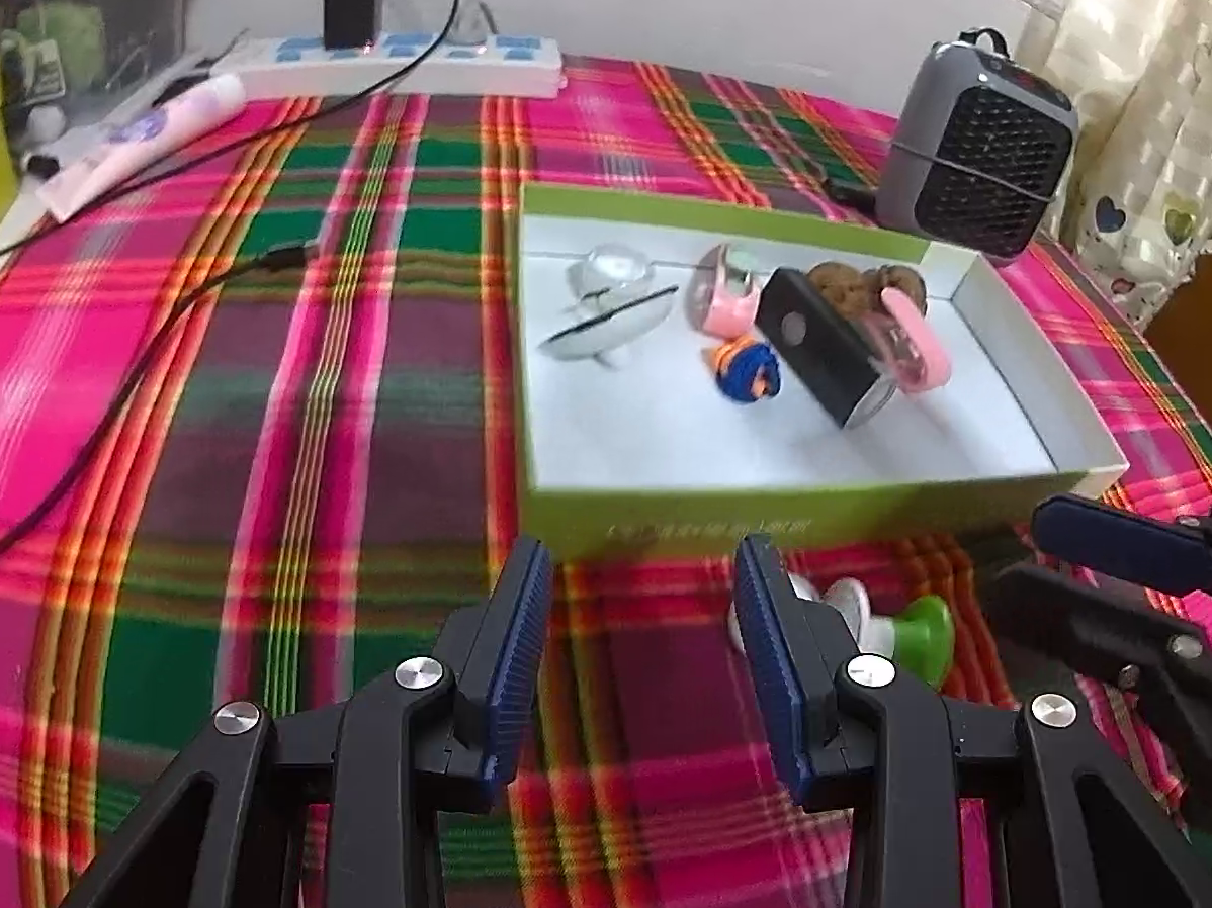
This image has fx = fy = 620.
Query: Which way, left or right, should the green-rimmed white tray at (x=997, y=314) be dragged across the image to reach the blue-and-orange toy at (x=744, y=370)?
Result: left
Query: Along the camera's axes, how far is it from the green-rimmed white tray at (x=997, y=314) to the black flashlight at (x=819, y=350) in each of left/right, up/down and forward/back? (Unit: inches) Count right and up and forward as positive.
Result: -4.6, -1.0, -2.2
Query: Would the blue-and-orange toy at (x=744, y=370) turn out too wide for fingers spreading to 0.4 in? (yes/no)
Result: Yes
